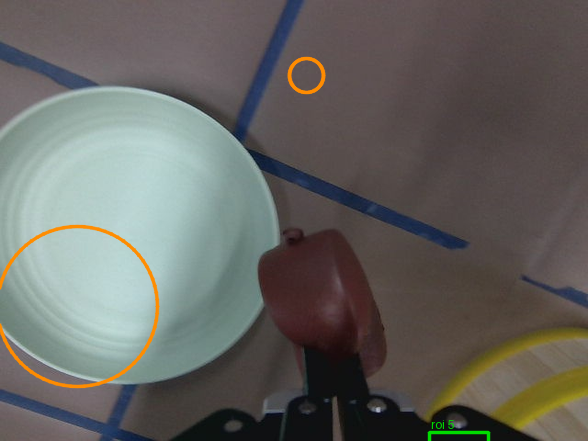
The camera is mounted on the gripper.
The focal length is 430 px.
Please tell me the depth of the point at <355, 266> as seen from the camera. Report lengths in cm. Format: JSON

{"estimate_cm": 15.6}

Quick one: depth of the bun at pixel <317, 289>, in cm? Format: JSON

{"estimate_cm": 14.3}

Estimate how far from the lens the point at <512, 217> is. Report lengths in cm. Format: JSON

{"estimate_cm": 30.5}

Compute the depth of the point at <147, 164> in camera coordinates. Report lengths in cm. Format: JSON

{"estimate_cm": 27.9}

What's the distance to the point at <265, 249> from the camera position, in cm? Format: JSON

{"estimate_cm": 28.7}

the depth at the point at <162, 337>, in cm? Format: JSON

{"estimate_cm": 30.6}

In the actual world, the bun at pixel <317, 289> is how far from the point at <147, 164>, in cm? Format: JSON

{"estimate_cm": 18.1}

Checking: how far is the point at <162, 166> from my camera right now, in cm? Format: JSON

{"estimate_cm": 28.0}

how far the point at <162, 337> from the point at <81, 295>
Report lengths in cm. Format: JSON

{"estimate_cm": 6.3}

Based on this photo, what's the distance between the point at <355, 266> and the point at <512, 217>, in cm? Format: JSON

{"estimate_cm": 20.1}

